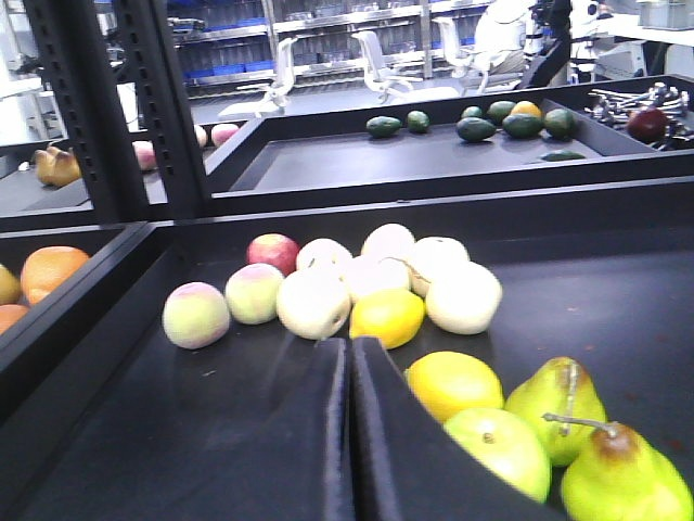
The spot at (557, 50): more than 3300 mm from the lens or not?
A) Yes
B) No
B) No
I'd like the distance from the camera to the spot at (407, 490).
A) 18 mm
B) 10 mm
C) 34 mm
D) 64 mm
D) 64 mm
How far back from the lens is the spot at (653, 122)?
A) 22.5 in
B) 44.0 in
B) 44.0 in
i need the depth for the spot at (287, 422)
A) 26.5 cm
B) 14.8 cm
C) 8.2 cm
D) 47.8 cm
C) 8.2 cm
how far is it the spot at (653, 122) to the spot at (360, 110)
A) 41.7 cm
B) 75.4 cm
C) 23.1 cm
B) 75.4 cm
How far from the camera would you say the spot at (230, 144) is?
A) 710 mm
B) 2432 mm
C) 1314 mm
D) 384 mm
C) 1314 mm
